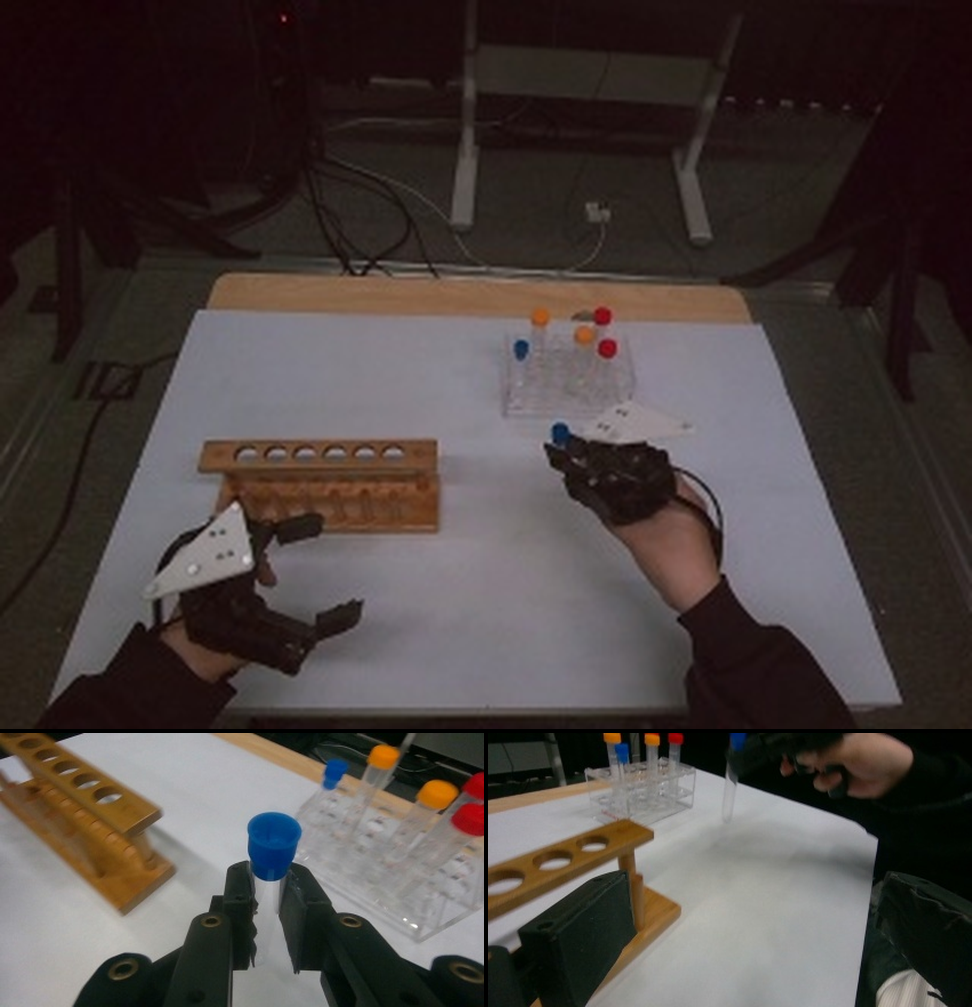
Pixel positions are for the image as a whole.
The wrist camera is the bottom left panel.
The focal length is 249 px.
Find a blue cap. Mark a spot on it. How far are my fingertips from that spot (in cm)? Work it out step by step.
Where the fingertips would meet: at (260, 884), depth ≈ 11.2 cm
Blue cap: at (273, 840), depth ≈ 6.9 cm
Ahead = object depth - fingertip depth = 6.9 - 11.2 = -4.3 cm
Right of the fingertips ≈ 0.0 cm
Down from the fingertips ≈ -1.5 cm
Total distance = √(ahead² + right² + down²) = √((-4.3)² + 0.0² + (-1.5)²) = 4.6 cm
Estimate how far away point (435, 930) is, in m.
0.21
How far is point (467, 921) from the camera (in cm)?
25.1
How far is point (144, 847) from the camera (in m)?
0.22
